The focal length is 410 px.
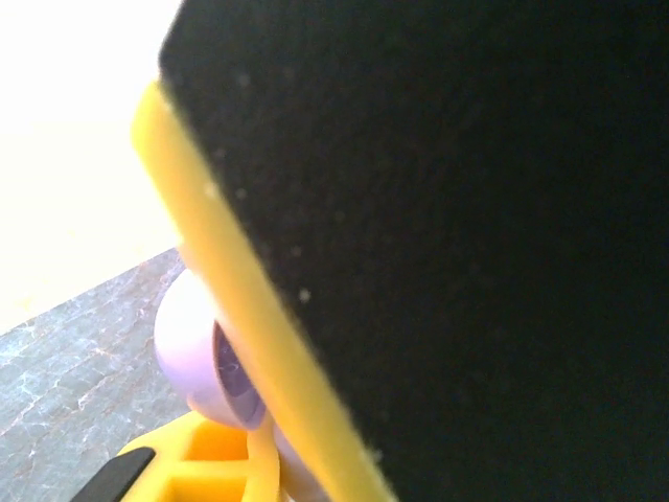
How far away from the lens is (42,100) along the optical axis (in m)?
0.408

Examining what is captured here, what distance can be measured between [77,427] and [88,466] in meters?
0.043

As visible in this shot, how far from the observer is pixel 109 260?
1.725 feet

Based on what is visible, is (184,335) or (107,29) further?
(107,29)

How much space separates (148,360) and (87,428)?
0.273 ft

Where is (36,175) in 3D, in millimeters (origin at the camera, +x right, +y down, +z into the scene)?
(-306, -80, 425)

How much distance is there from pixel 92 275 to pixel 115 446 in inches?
9.73

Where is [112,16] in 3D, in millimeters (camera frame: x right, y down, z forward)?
(-232, -252, 436)

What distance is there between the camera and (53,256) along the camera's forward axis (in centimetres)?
46.6

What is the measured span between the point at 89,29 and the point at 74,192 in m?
0.173

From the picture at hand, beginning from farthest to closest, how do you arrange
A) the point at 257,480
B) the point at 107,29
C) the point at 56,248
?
1. the point at 56,248
2. the point at 107,29
3. the point at 257,480

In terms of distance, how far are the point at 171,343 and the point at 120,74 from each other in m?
0.503

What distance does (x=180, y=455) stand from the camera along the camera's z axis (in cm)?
6.1

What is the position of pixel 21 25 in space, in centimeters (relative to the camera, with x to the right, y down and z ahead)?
(-28.4, -20.8, 37.6)

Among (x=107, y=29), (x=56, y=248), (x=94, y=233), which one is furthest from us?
(x=94, y=233)

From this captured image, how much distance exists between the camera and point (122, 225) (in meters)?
0.527

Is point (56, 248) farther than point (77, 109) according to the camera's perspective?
Yes

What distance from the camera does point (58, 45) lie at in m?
0.404

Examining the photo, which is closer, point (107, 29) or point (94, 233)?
point (107, 29)

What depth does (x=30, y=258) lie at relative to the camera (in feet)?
1.465

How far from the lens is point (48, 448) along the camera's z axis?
33.8cm

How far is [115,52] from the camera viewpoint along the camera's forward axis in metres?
0.451
